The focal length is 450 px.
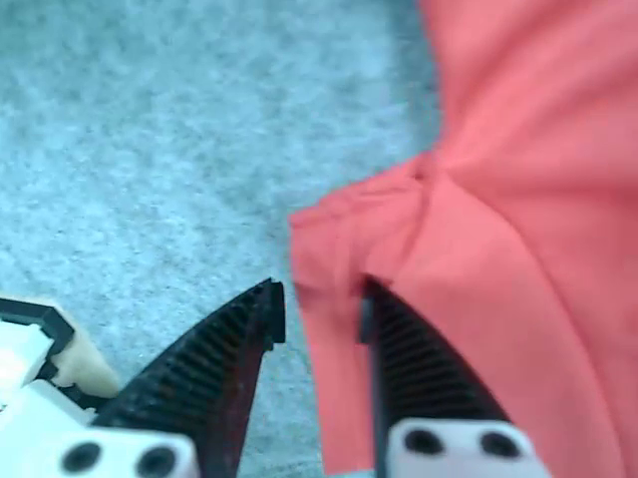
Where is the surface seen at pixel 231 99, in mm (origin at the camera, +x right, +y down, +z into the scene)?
(-23, -36, 118)

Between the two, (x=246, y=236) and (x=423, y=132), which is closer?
(x=423, y=132)

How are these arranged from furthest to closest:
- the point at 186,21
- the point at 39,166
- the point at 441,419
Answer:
the point at 39,166
the point at 186,21
the point at 441,419

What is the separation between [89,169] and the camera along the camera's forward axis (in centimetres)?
13.5

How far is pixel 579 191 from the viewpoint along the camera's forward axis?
0.379 feet

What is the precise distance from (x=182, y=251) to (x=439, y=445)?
0.329ft

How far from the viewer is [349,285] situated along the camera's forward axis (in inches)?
5.38

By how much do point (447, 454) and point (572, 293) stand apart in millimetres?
78

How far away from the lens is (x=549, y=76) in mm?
103

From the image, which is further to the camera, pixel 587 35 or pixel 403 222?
pixel 403 222

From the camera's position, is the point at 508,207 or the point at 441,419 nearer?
the point at 441,419

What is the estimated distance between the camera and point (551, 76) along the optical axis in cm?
10.3

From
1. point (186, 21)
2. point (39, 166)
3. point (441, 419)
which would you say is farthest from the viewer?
point (39, 166)

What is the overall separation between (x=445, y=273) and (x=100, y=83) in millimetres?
107

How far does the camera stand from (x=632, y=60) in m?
0.099

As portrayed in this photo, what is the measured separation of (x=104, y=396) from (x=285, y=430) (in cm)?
7.8

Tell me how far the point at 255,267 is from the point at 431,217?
0.058 metres

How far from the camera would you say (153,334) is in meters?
0.169

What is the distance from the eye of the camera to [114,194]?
0.455 feet

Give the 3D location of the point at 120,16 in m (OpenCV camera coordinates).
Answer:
(-0.048, -0.054, 0.110)

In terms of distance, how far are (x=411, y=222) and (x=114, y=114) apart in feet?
0.285

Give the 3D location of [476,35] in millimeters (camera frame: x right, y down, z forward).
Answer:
(34, -44, 99)

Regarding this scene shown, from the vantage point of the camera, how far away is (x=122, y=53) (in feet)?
0.377
